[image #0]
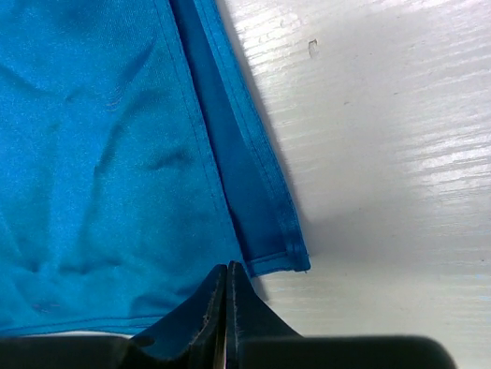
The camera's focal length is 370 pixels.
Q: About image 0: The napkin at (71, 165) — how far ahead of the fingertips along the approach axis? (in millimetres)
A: 55
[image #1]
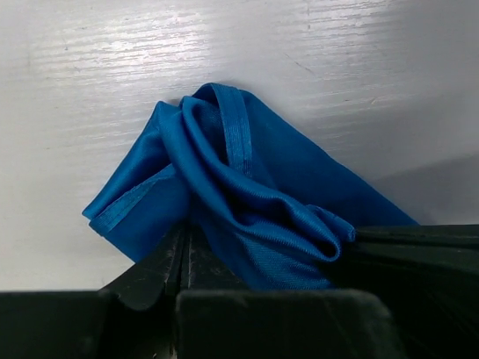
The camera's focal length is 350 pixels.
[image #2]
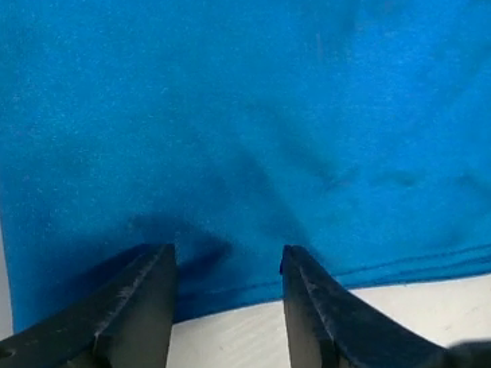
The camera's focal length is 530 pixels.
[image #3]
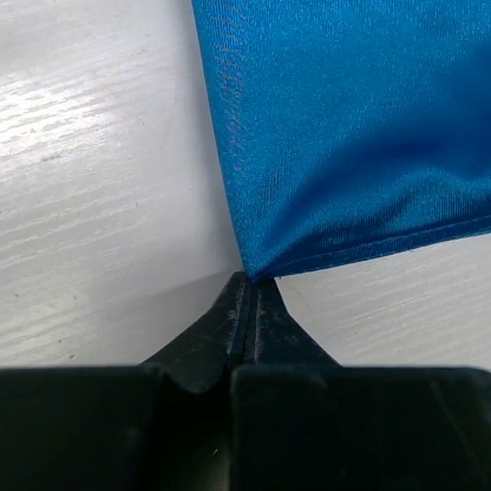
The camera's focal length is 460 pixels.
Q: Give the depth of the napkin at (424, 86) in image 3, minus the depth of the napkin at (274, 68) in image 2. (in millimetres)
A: -25
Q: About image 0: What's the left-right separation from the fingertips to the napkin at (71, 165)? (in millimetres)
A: left 76
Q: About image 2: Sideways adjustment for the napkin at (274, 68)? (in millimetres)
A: right 14
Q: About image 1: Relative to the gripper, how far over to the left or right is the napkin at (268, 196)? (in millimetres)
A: right 29
